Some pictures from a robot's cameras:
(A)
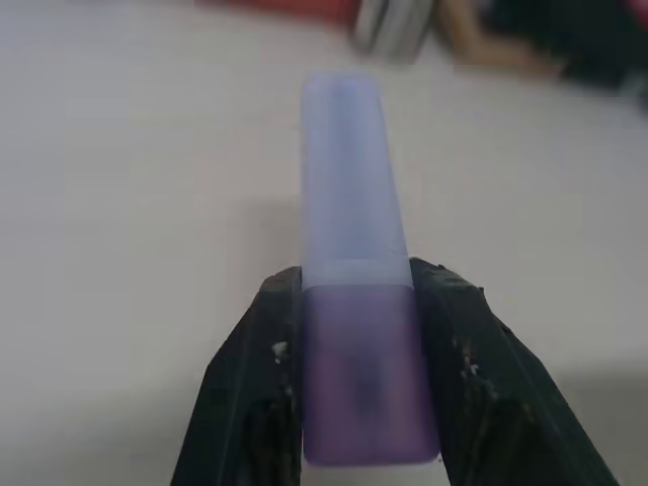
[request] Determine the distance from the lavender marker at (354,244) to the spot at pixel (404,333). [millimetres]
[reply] 24
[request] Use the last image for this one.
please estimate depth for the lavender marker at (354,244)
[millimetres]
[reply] 93
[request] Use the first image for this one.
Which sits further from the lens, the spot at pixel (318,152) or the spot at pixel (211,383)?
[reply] spot at pixel (318,152)
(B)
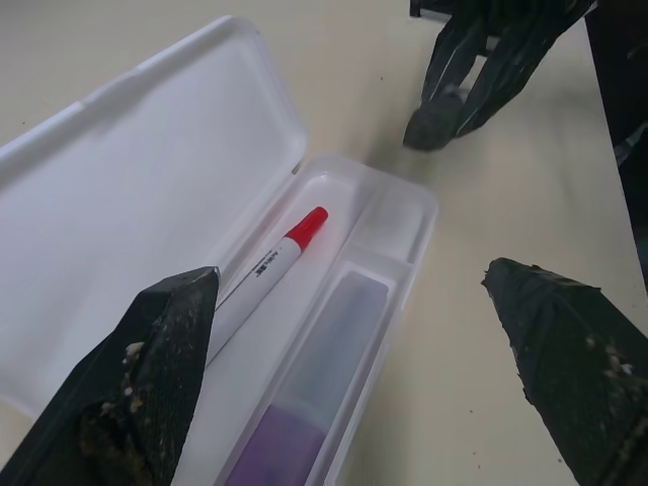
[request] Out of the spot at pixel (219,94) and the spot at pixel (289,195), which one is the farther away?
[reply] spot at pixel (289,195)
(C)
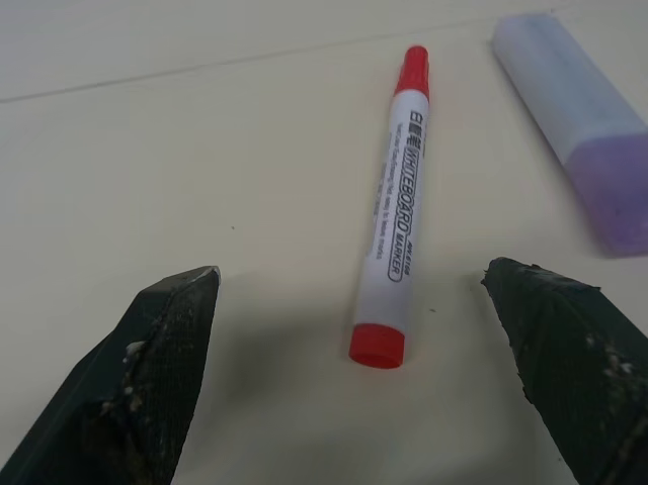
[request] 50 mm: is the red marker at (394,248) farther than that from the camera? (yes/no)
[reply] Yes.
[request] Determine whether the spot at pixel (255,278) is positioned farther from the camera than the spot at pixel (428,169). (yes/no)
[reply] No.
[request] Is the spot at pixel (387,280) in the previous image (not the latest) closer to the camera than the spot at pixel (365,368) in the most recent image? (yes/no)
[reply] No.
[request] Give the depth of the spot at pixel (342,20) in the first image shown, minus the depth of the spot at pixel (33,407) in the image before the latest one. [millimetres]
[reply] 206
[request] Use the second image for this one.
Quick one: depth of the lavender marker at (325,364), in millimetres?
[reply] 188
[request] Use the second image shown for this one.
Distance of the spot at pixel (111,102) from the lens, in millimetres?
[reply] 156
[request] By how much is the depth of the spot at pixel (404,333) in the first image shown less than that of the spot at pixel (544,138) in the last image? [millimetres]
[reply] 72
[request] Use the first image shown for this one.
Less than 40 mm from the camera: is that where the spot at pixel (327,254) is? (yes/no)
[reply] No.
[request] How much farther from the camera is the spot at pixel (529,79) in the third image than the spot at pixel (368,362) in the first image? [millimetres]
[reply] 72
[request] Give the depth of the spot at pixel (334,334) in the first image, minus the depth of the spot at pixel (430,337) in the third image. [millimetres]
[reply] -28
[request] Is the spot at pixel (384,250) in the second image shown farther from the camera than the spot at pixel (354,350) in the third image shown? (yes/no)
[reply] Yes.
